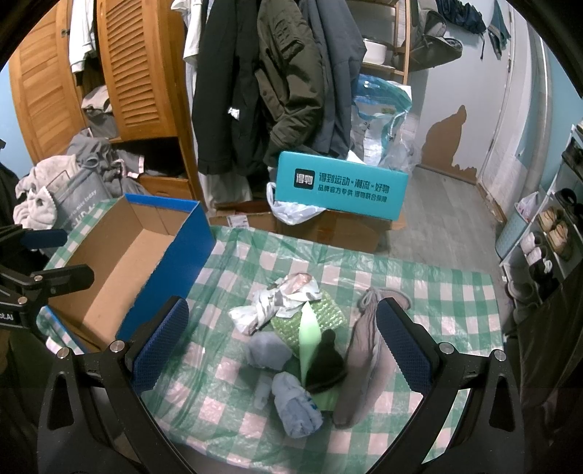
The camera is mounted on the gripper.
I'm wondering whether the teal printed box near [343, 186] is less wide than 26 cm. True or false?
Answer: True.
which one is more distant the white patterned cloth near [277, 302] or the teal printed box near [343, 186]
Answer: It's the teal printed box.
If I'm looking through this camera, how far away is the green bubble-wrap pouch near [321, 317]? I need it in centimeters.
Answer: The green bubble-wrap pouch near [321, 317] sits about 33.0 cm away.
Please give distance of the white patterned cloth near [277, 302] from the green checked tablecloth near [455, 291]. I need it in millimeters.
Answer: It's about 347 mm.
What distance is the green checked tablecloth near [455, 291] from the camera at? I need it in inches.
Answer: I'd say 13.2 in.
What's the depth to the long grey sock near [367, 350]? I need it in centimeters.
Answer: Its depth is about 24.9 cm.
